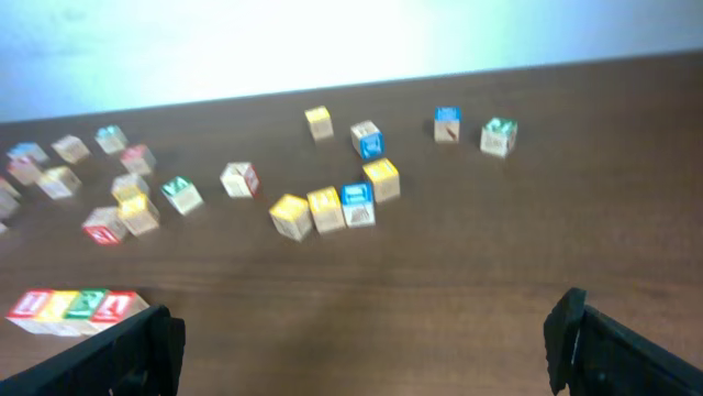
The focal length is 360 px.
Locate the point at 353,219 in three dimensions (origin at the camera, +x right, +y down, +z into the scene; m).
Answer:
(0.005, 0.024, 0.376)

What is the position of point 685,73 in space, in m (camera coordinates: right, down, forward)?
(0.477, -0.175, 0.500)

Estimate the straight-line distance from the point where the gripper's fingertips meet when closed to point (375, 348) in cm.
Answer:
20.5

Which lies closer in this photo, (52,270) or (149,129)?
(52,270)

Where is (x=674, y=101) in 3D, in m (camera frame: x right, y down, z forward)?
(0.422, -0.123, 0.456)

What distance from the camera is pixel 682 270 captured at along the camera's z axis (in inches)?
11.28

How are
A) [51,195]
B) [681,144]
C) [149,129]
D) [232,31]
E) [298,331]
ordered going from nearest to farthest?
[298,331] → [681,144] → [51,195] → [232,31] → [149,129]

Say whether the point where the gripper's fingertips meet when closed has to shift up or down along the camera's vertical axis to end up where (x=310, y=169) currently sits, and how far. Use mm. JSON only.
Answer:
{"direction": "up", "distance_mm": 70}

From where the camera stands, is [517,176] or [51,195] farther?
[51,195]

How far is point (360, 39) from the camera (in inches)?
22.91

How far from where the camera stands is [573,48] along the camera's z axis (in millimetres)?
564

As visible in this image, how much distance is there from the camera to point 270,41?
59.5 centimetres

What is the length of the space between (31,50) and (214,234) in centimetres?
57.7

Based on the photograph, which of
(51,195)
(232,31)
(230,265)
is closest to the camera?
(230,265)

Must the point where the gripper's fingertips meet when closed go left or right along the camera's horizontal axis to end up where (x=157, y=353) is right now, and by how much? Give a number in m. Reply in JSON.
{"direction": "left", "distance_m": 0.045}

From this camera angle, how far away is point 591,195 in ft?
1.18

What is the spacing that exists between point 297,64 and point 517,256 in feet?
1.57

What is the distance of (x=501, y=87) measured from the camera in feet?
1.81

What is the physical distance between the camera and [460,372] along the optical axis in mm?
257

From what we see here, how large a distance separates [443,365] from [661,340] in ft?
0.51

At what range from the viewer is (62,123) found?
71.5cm

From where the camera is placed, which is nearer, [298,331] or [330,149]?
[298,331]

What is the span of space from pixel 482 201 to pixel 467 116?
17.7 cm

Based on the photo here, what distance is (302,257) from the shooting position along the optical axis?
0.36 meters

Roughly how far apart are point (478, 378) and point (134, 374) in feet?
0.80

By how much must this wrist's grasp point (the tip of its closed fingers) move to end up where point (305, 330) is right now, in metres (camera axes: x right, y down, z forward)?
(-0.036, 0.078, 0.206)

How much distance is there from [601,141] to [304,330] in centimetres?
40.0
